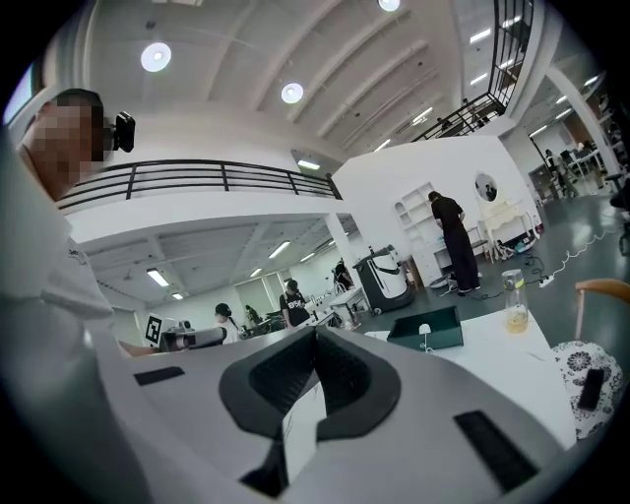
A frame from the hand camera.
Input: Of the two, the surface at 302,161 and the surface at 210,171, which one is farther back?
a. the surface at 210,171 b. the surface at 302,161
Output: b. the surface at 302,161
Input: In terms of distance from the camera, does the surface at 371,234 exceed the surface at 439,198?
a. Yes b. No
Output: a. Yes
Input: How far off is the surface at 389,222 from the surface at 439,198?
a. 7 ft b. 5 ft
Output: b. 5 ft
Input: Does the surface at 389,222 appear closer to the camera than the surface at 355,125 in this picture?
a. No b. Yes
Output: b. Yes
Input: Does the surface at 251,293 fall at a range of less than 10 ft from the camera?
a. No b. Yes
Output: a. No
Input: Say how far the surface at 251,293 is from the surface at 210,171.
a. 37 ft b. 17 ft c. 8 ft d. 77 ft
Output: b. 17 ft
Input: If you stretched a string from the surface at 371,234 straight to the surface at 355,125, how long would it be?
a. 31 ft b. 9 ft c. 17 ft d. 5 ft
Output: c. 17 ft
